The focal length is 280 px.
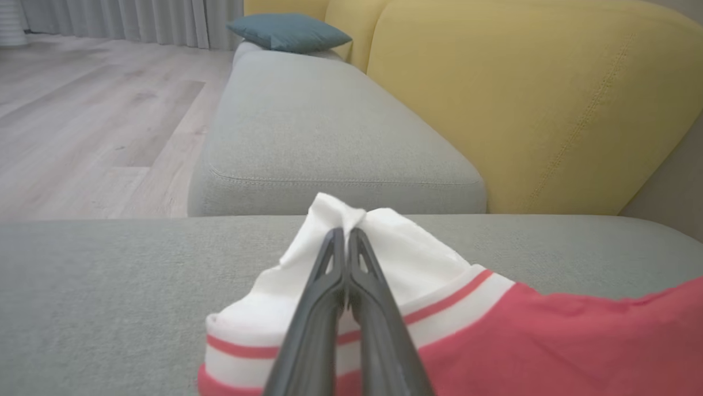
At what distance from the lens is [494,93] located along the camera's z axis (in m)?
0.624

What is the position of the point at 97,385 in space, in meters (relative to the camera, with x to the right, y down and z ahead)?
(-0.142, 0.104, 0.141)

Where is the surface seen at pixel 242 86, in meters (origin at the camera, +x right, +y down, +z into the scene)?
(-0.296, -0.302, 0.765)

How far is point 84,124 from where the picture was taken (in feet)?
3.816

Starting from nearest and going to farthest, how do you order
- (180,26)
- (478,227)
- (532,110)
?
(478,227) < (532,110) < (180,26)

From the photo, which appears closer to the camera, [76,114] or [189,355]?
[189,355]

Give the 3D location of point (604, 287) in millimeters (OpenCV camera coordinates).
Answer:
(259, 91, 279)

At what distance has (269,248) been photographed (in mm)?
259

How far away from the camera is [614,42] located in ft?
1.411

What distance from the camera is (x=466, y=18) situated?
748mm

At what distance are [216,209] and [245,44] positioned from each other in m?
1.393

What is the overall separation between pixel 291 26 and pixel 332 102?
0.944 m

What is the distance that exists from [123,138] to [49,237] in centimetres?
114.7

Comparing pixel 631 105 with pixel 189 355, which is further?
pixel 631 105

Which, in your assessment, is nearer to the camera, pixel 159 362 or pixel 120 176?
pixel 159 362

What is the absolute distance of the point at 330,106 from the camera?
0.681m

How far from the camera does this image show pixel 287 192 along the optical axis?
44.2cm

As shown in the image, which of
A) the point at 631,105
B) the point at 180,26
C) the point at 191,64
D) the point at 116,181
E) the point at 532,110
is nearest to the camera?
the point at 631,105

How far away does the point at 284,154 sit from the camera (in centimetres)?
47.2

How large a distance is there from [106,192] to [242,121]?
2.042 ft

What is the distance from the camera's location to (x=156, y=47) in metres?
2.683

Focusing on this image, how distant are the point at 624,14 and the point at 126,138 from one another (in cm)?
152.1

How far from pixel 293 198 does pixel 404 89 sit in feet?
2.454
